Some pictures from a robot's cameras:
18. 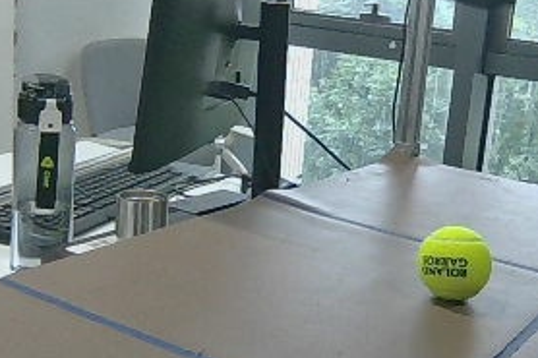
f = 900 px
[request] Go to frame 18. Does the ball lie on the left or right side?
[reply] right
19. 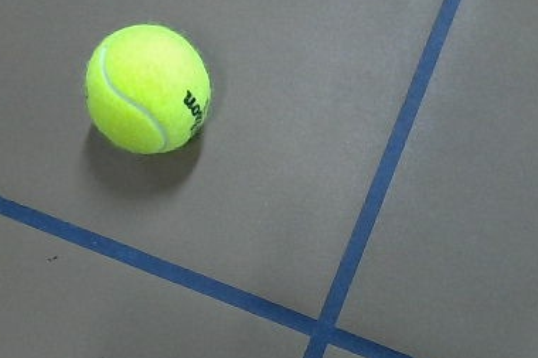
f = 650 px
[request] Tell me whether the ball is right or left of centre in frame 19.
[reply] left
